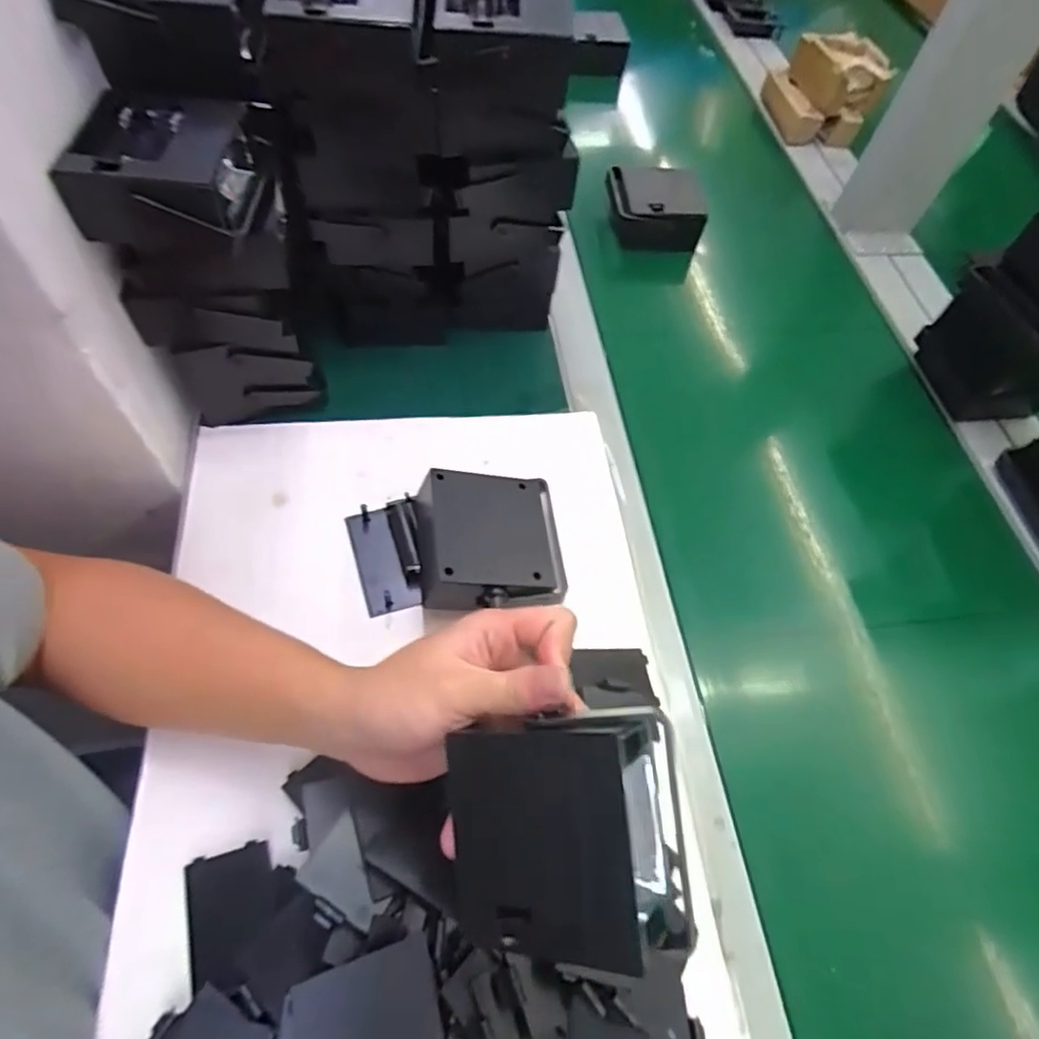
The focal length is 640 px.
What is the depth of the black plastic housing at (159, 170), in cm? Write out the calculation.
Opposite edges: (49, 171), (270, 171)
Actual size: about 12.5 cm
Size in pixels = 270 - 49 = 221 px
Distance = focal length * actual size / size in pixels = 640 * 12.5 / 221 = 36.2 cm
